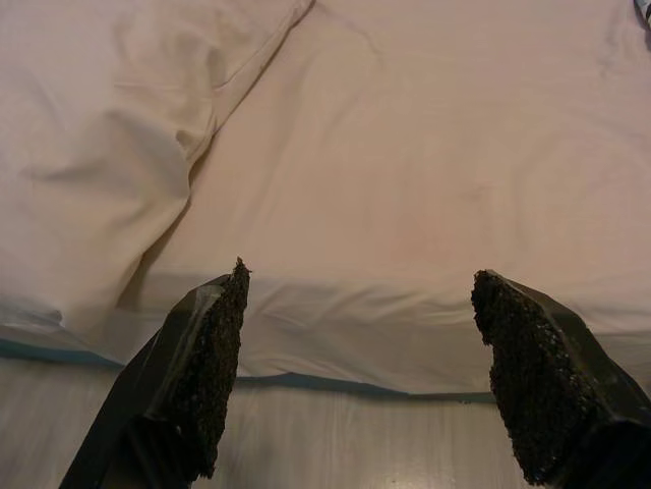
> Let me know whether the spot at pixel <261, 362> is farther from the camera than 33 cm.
Yes
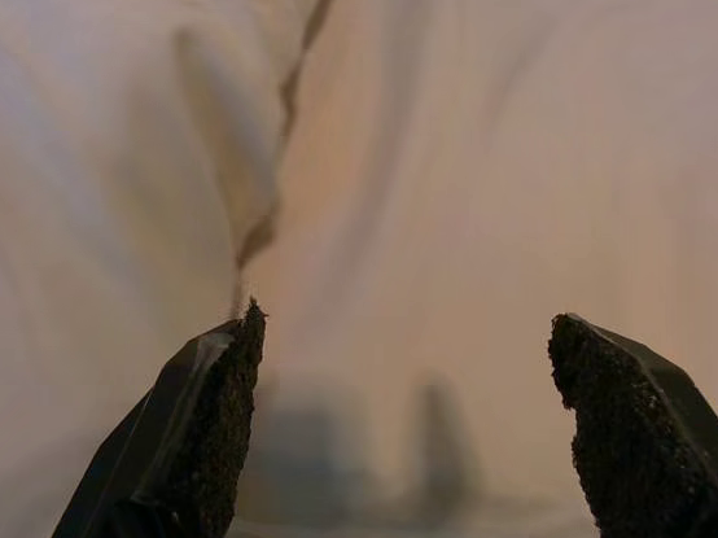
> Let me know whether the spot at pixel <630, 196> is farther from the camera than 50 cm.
No
